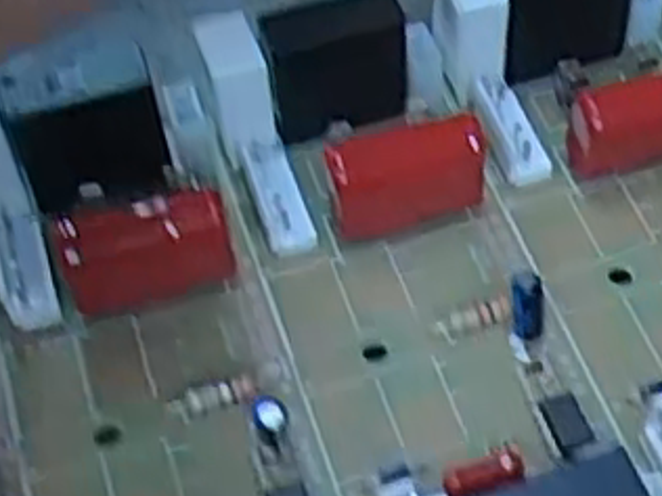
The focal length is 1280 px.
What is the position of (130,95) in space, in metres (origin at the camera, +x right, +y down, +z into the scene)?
(-0.033, -0.026, 0.216)

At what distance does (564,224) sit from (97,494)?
0.092m

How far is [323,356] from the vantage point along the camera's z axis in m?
0.212

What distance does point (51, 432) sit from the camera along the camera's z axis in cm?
20.7

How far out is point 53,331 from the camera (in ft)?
0.713

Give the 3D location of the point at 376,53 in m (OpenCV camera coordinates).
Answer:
(0.008, -0.035, 0.232)

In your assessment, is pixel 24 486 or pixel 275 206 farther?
pixel 275 206

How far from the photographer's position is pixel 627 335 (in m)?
0.212

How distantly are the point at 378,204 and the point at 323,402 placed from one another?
0.035 meters

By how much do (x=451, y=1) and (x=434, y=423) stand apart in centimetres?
7.6

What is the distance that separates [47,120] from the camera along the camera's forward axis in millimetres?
215

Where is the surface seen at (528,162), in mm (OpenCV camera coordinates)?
(35, -15, 227)

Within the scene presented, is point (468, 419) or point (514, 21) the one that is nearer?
point (468, 419)

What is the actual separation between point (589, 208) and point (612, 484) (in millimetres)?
72

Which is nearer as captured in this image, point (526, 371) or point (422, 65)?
point (526, 371)

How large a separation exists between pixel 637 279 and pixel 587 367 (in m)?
0.020

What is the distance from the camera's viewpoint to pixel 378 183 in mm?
214

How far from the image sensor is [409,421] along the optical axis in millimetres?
204

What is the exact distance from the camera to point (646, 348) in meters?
0.209

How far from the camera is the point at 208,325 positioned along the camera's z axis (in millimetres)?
217
